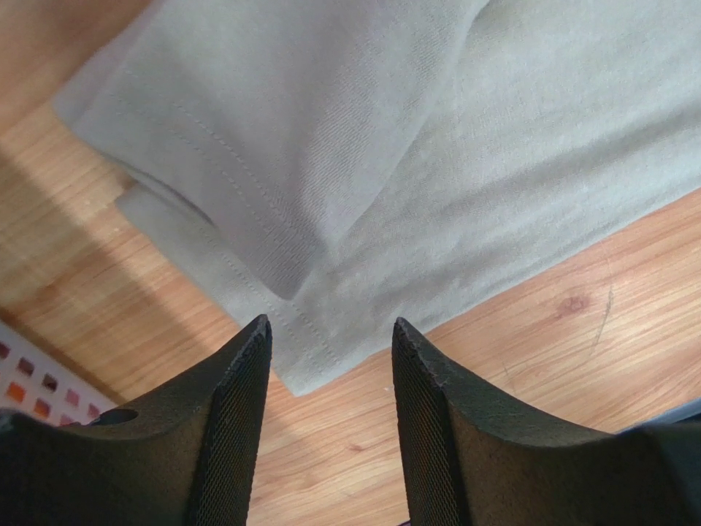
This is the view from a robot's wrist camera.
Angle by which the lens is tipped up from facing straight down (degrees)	34
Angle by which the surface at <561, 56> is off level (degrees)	1
